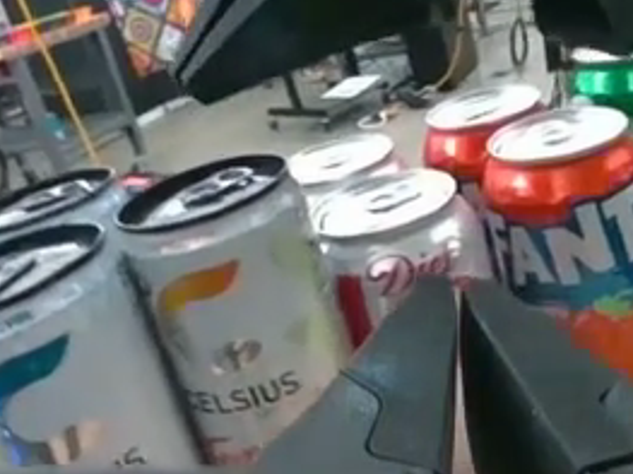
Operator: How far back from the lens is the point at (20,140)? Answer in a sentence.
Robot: Along the camera's viewing axis, the point at (20,140) is 3998mm out.
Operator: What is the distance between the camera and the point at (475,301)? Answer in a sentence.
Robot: The z-distance from the camera to the point at (475,301) is 95mm.
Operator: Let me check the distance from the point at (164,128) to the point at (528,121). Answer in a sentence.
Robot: The segment joining the point at (164,128) and the point at (528,121) has a length of 4843mm.
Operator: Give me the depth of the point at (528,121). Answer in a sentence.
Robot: Measured from the camera, the point at (528,121) is 310mm away.
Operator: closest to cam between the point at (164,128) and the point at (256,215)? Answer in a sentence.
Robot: Looking at the point at (164,128) and the point at (256,215), the camera sits closer to the point at (256,215).
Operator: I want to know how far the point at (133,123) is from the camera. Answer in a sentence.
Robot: From where the picture was taken, the point at (133,123) is about 4535mm away.
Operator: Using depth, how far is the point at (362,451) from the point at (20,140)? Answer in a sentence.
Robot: The 3D distance between the point at (362,451) and the point at (20,140) comes to 4233mm.
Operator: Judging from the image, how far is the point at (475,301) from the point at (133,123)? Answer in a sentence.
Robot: The direct distance between the point at (475,301) and the point at (133,123) works out to 4612mm.
